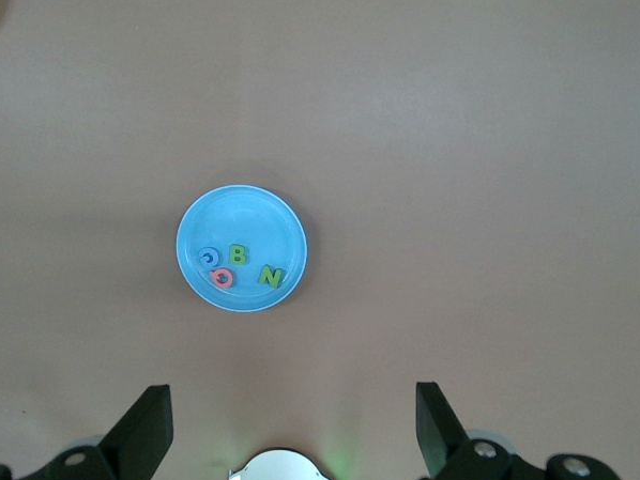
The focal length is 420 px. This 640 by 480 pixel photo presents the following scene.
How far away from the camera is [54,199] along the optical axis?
2.109 feet

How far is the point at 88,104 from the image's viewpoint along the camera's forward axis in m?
0.61

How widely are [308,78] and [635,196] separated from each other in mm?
520

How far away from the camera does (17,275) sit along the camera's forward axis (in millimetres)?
671

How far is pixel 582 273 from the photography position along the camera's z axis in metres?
0.64

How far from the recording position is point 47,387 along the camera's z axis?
0.71 metres

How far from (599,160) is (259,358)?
0.61 metres

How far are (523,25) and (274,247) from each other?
1.572ft

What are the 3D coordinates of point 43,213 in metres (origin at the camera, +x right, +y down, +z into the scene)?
(-0.436, -0.042, 0.648)

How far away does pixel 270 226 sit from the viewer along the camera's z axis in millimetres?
638

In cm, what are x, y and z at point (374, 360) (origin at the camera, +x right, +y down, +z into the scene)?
(8.9, 20.0, 68.4)

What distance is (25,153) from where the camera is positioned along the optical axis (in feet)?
2.06

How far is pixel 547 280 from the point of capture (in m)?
0.65

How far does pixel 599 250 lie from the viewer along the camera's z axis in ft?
2.08

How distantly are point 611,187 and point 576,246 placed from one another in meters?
0.10

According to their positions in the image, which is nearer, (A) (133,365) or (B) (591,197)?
(B) (591,197)

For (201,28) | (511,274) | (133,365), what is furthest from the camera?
(133,365)

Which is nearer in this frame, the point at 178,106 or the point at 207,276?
the point at 178,106

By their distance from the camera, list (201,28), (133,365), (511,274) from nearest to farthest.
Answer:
1. (201,28)
2. (511,274)
3. (133,365)

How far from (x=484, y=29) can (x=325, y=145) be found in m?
0.27

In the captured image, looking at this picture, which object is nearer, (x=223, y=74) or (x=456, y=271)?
(x=223, y=74)

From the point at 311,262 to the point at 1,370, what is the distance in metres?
0.57

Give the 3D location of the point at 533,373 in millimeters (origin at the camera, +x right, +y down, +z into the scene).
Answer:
(354, 222, 681)
